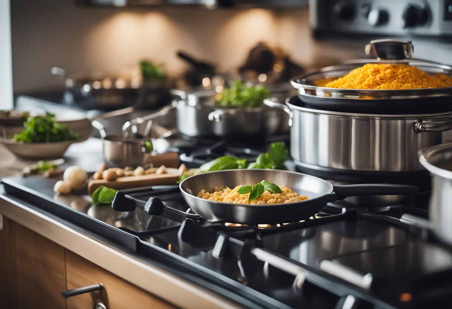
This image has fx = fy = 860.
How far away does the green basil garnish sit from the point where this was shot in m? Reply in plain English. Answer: Around 1.37 m.
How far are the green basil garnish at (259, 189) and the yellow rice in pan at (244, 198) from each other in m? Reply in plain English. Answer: Just about 0.03 m.
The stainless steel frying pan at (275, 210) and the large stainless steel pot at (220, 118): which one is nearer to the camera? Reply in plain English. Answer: The stainless steel frying pan, by the look of it.
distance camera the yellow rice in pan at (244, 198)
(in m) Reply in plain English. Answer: I'd say 1.39 m.
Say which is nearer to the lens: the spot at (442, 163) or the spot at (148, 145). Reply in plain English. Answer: It looks like the spot at (442, 163) is nearer.
